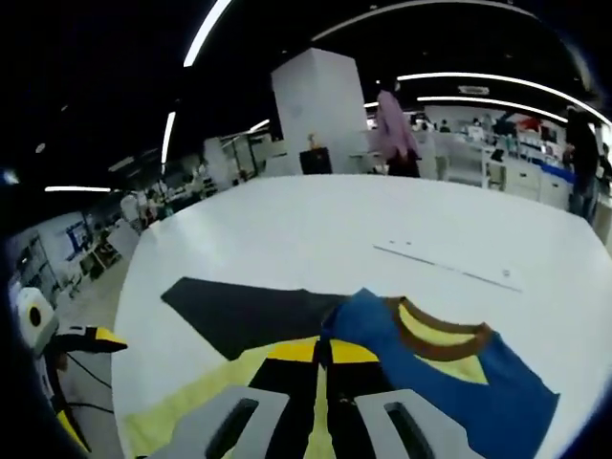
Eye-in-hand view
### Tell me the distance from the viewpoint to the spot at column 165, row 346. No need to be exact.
The depth is 0.23 m.

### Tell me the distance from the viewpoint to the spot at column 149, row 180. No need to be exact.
The depth is 3.39 m.

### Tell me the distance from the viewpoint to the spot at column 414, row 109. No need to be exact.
The depth is 4.18 m.

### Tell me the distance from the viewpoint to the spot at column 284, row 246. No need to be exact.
The depth is 0.45 m.

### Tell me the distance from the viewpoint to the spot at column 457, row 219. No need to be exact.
The depth is 0.41 m.

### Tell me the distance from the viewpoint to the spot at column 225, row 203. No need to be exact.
The depth is 1.08 m.

